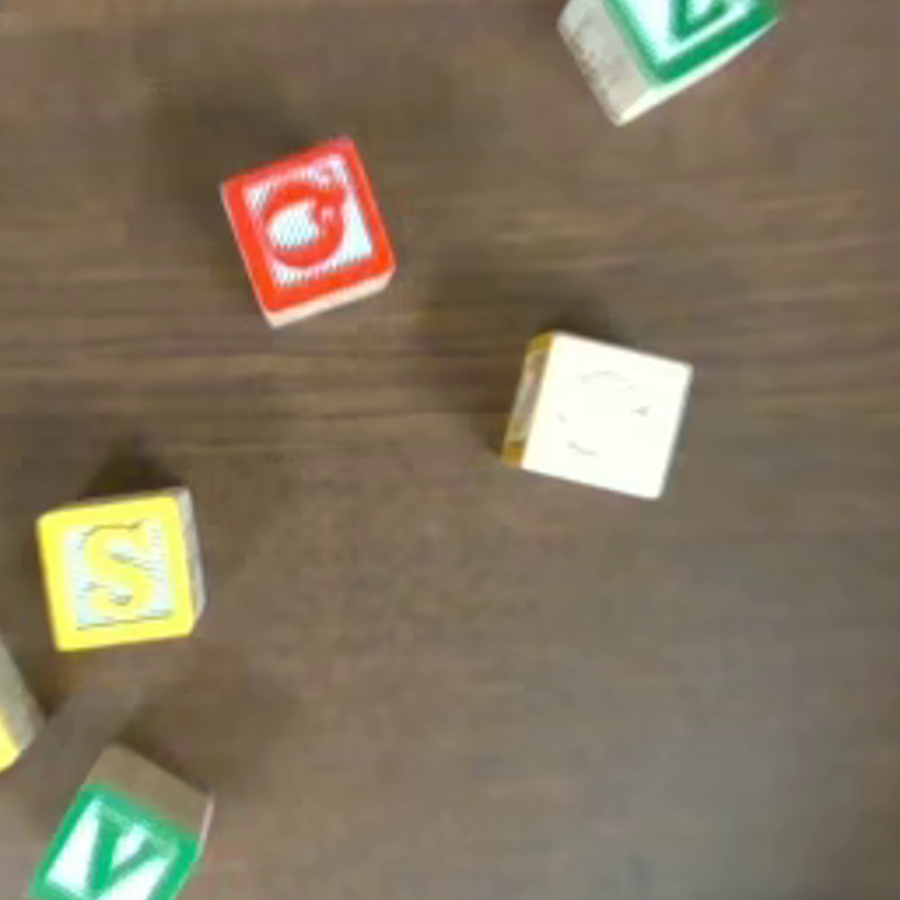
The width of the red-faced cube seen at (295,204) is 3.1 centimetres.
